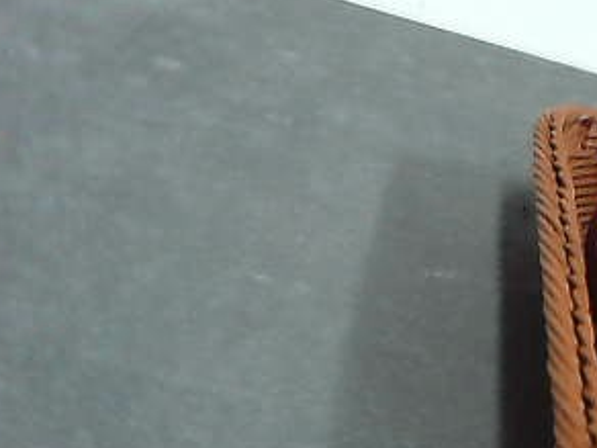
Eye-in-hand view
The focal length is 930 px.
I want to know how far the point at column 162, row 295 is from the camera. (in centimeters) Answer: 35.1 cm
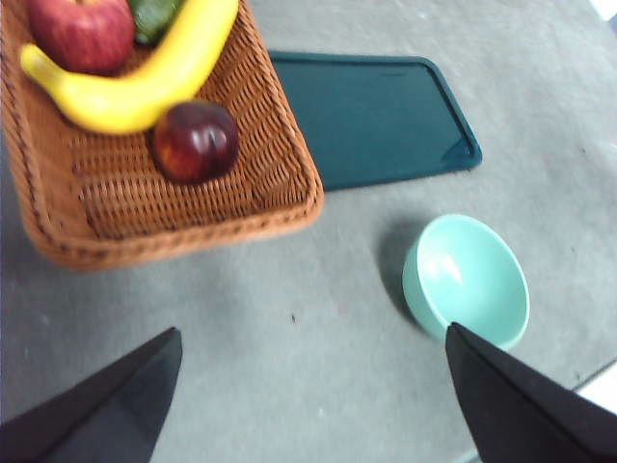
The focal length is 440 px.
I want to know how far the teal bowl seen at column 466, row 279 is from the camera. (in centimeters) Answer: 44.9 cm
